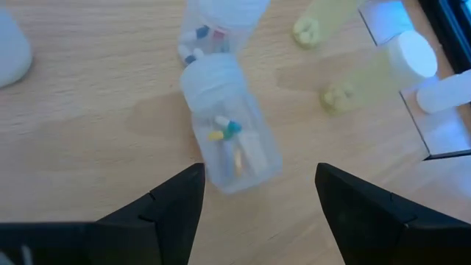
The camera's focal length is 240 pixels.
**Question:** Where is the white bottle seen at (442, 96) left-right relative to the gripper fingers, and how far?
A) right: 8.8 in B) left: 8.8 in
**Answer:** A) right: 8.8 in

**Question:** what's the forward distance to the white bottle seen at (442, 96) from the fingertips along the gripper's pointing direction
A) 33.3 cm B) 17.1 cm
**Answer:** B) 17.1 cm

